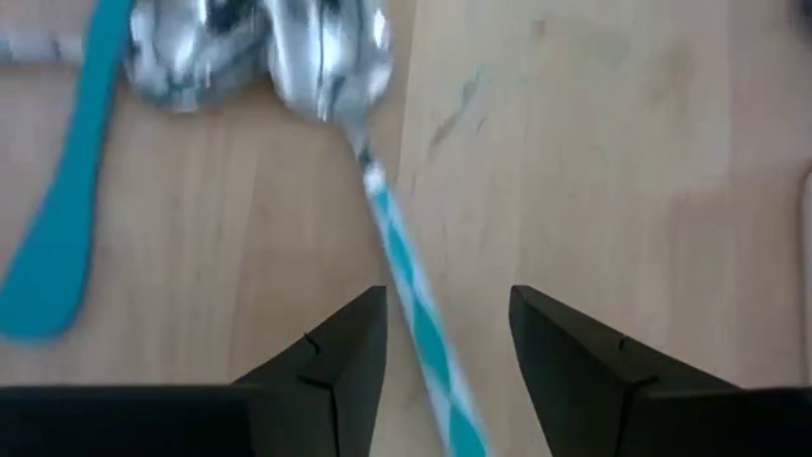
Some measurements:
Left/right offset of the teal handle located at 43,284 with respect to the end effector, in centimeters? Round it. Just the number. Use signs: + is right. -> -12
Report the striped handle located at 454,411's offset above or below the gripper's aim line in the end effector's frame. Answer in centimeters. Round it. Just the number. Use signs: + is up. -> -5
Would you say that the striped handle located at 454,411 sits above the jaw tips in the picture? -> No
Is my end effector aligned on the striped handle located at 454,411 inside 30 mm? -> No
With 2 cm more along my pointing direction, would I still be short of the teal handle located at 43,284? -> No
